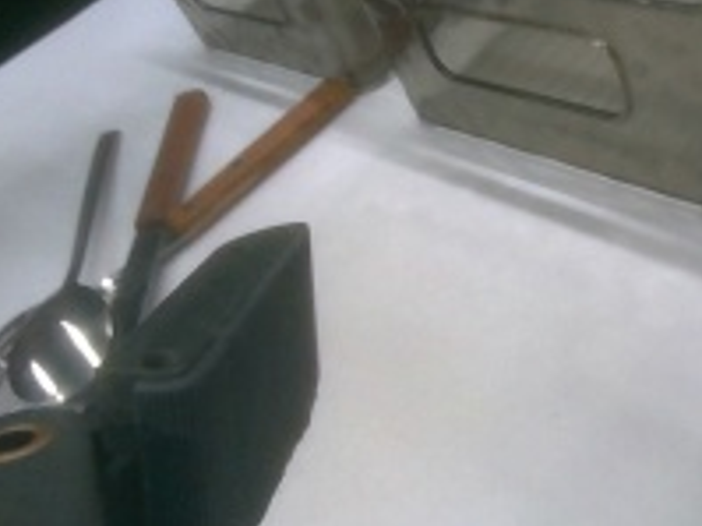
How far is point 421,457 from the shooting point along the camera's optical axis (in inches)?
8.54

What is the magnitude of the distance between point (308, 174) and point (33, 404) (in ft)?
0.425

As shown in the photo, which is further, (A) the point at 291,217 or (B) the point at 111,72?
(B) the point at 111,72

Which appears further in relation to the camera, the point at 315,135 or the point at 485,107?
the point at 315,135

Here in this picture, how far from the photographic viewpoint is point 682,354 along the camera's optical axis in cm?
20.0

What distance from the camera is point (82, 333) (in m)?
0.305

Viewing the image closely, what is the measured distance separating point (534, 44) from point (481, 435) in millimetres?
119

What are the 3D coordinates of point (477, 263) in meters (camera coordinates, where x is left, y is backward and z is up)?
(-0.043, -0.254, 0.000)

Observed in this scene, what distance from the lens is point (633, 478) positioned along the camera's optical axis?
0.608ft

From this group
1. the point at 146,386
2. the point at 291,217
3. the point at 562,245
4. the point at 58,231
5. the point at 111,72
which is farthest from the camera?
the point at 111,72

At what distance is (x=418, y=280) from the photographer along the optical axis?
260 millimetres

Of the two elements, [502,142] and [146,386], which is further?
[502,142]

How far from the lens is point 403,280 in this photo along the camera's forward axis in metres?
0.263

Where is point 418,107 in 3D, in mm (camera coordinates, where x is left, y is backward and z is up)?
(-28, -310, 63)

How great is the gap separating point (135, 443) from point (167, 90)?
1.249 ft

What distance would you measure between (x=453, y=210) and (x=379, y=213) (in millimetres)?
30

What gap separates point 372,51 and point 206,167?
3.59 inches

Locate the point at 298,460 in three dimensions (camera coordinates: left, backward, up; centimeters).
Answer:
(1.4, -23.4, -5.7)

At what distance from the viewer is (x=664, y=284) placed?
21.6cm

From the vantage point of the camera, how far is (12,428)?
0.071 meters

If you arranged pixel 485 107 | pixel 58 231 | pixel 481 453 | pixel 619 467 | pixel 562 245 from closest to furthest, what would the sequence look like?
pixel 619 467 < pixel 481 453 < pixel 562 245 < pixel 485 107 < pixel 58 231

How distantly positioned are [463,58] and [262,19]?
5.49 inches

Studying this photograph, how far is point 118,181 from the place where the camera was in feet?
1.262
